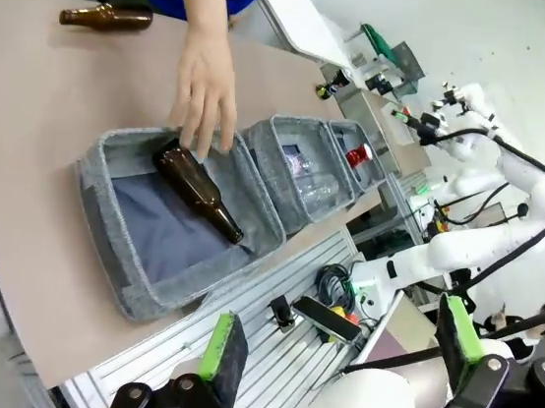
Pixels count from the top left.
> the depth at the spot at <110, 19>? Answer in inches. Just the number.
20.7
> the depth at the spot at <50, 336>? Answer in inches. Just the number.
12.8
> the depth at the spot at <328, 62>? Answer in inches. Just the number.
60.6
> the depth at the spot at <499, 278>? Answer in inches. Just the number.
119.1
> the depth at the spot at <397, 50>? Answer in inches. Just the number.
99.2
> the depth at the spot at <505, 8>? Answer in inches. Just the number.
105.5
